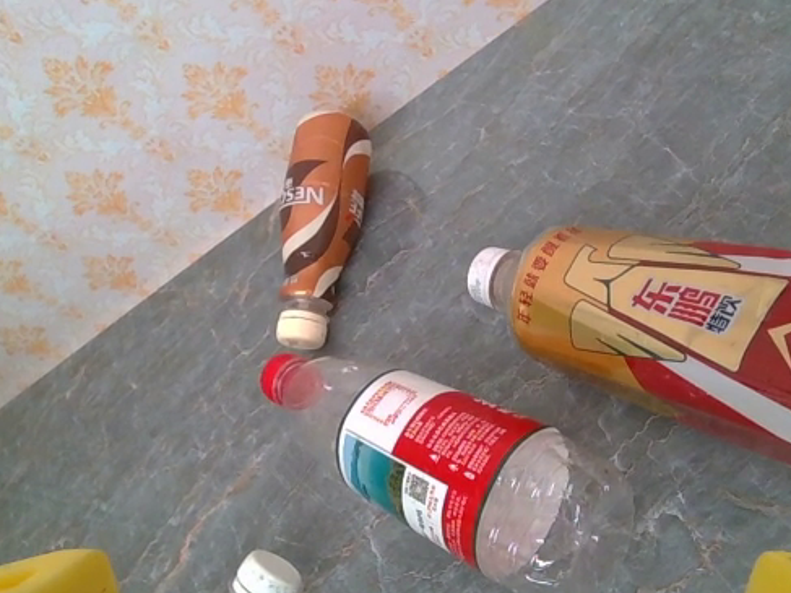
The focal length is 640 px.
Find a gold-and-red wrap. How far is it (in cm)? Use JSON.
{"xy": [699, 340], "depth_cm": 21.8}
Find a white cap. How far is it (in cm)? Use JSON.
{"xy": [302, 330], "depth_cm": 41.0}
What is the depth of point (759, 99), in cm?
32.1
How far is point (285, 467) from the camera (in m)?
0.40
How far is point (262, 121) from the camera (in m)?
0.50
